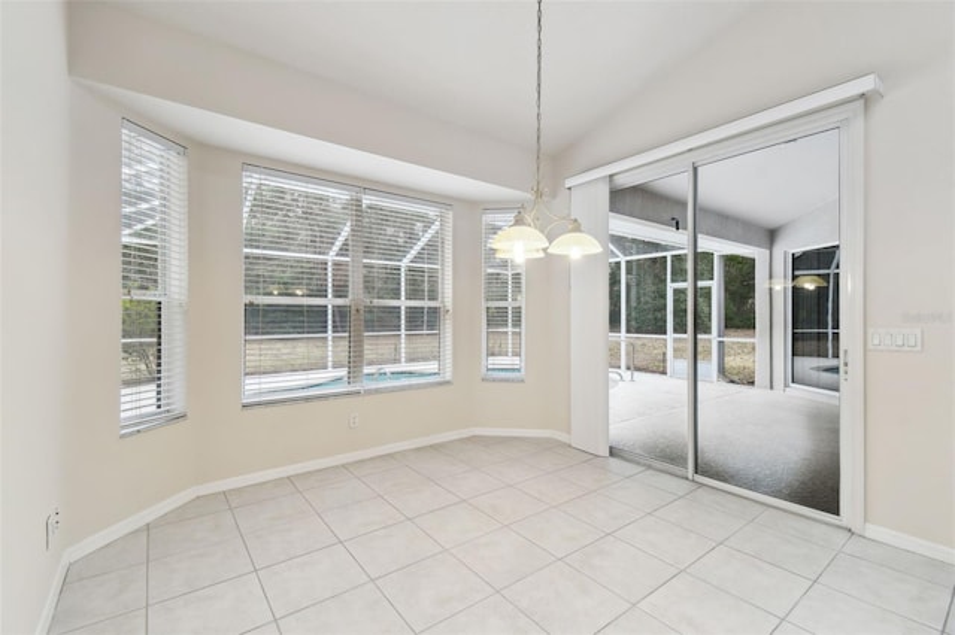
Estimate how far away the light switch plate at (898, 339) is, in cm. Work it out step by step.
Edges: (867, 339), (922, 339)
Real size ≈ 31.3 cm
Apparent size = 922 - 867 = 55 px
Focal length ≈ 420 px
Depth = focal length · real size / apparent size = 420 · 31.3 / 55 = 239.0 cm
